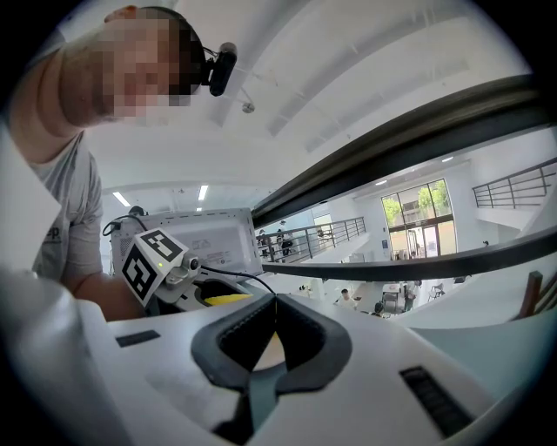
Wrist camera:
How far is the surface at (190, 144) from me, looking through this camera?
Roughly 1.98 metres from the viewpoint.
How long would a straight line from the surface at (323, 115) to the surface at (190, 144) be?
3.17 metres or so.
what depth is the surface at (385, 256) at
About 5.45 metres from the camera.
